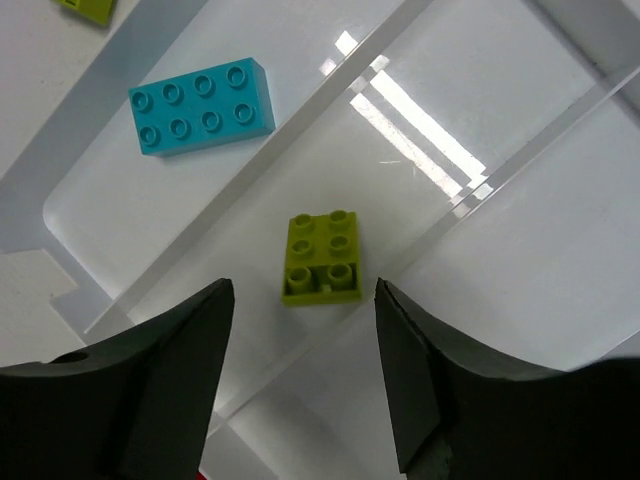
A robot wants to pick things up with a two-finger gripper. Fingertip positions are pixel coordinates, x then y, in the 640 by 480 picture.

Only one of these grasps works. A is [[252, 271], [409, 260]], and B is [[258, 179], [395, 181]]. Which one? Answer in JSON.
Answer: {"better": "A", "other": "misses"}

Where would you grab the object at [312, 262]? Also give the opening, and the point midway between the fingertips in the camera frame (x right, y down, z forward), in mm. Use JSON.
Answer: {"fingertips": [[272, 253], [386, 249]], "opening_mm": 56, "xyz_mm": [4, 3, 191]}

